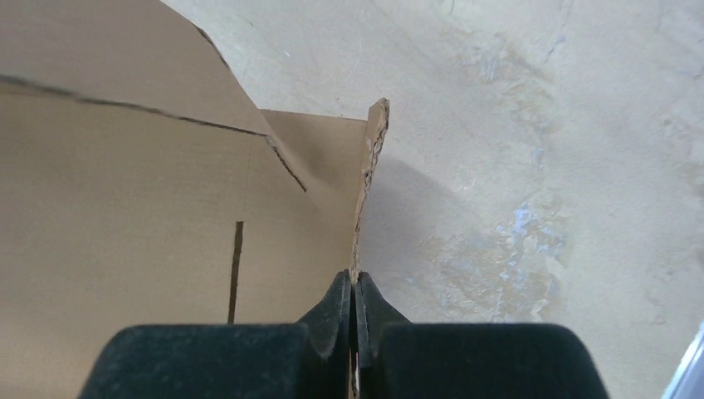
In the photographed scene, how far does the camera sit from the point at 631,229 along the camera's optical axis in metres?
0.255

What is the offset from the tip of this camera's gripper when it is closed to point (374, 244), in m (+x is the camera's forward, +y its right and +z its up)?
(0.091, 0.012, 0.000)

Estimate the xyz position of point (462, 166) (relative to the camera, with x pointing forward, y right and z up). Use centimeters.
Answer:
(24.7, 7.1, 2.6)

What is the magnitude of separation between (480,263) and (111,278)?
0.229m

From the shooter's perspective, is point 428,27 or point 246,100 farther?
point 428,27

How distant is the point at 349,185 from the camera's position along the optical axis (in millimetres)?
225

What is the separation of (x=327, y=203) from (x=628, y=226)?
215 millimetres

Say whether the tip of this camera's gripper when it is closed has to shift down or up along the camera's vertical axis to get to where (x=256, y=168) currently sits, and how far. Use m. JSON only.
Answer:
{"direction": "up", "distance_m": 0.048}

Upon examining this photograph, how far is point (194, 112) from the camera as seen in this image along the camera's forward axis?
8.43 inches

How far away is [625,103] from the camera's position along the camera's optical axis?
259 mm

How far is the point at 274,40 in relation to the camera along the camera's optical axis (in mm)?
240

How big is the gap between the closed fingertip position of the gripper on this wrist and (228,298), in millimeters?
99

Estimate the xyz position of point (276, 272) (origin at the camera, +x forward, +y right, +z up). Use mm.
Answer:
(212, -48, -40)

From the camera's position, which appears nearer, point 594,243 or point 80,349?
point 80,349

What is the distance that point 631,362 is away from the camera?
0.824 ft

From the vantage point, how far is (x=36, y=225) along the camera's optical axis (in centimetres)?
20.5

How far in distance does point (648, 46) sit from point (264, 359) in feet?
1.133

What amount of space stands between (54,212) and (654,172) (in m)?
0.395

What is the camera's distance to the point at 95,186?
0.678ft

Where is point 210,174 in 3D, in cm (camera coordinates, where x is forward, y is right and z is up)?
(20.9, -8.6, 1.7)

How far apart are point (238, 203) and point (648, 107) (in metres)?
0.295

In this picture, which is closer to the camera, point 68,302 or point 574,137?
point 68,302

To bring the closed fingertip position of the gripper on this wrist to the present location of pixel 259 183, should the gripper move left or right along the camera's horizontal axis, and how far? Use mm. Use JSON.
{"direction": "left", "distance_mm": 57}

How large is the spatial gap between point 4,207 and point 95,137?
0.207ft

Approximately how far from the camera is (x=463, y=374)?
0.103ft
